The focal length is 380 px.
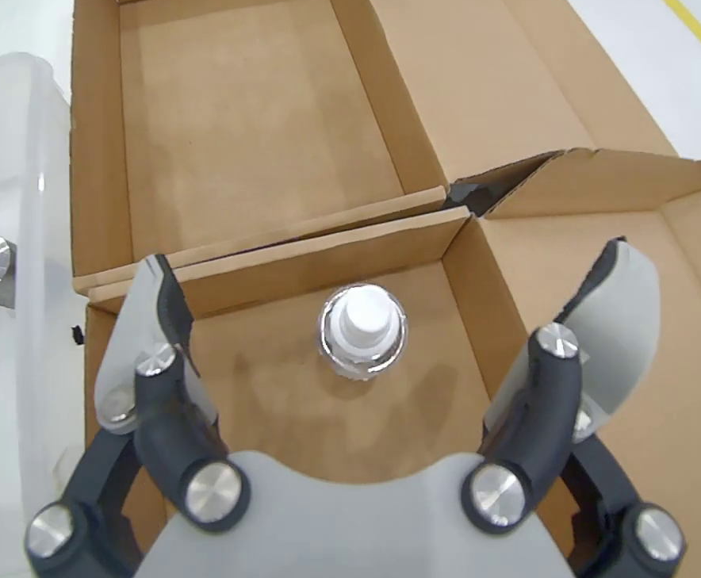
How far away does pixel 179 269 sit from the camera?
0.20m

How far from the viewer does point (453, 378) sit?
25.5 cm

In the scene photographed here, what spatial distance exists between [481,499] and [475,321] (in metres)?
0.20

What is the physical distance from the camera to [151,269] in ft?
0.36

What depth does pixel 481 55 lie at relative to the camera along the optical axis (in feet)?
0.95

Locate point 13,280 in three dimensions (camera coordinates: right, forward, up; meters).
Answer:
(-0.203, 0.232, 0.005)

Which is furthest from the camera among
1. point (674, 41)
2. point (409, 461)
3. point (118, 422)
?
point (674, 41)

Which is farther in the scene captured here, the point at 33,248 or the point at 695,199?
the point at 695,199

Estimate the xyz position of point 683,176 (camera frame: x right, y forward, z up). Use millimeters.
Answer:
(251, 250, 82)

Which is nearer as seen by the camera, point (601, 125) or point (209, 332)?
point (209, 332)

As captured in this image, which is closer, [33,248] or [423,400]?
[33,248]

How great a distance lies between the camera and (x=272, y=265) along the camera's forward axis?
21.2cm

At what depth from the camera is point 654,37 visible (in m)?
1.14

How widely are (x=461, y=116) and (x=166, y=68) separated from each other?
265 millimetres

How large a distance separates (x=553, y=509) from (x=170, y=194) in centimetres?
31.6

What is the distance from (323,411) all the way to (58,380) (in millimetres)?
140

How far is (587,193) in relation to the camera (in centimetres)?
22.3

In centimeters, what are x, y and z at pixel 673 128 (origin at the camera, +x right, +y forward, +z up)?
(102.6, 103.1, 49.9)

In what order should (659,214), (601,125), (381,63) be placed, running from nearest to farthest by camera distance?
(381,63) → (659,214) → (601,125)

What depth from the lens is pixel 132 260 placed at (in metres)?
0.27

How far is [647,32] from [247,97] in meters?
1.65

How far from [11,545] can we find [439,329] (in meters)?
0.29

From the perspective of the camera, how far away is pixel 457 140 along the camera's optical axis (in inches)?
9.13
